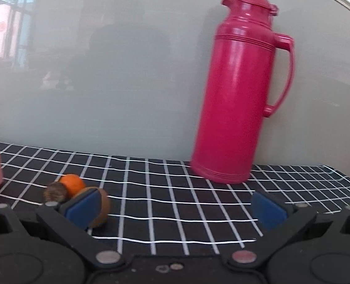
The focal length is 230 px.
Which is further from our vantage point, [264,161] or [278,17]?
[264,161]

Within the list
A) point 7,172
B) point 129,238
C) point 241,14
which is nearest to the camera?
point 129,238

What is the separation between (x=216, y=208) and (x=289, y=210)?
0.273 meters

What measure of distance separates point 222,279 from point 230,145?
1.275 ft

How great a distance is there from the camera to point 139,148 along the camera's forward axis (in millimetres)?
513

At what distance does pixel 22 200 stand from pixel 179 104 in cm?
36.5

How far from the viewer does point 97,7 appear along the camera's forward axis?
40.6cm

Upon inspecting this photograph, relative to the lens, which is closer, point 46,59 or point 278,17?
point 46,59

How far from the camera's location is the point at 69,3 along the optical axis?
0.392 metres

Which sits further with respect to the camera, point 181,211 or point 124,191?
point 124,191

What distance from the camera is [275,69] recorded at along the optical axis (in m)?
0.511

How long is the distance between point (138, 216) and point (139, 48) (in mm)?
333

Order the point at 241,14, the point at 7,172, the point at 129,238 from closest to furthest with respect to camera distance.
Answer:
the point at 129,238
the point at 7,172
the point at 241,14

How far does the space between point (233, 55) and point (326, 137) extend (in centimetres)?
44.7

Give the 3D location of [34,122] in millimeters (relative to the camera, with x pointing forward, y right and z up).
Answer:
(454, -319, 42)

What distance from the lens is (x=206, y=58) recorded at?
0.478 metres

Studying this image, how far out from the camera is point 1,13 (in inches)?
14.14

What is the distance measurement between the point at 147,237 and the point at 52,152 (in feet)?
0.959

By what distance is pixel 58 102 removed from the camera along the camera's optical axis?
0.453 meters

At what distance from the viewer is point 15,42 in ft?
1.285

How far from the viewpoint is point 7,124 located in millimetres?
442

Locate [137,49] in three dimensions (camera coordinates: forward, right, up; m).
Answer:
(0.450, -0.078, 0.192)

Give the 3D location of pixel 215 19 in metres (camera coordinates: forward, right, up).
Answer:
(0.454, 0.090, 0.272)
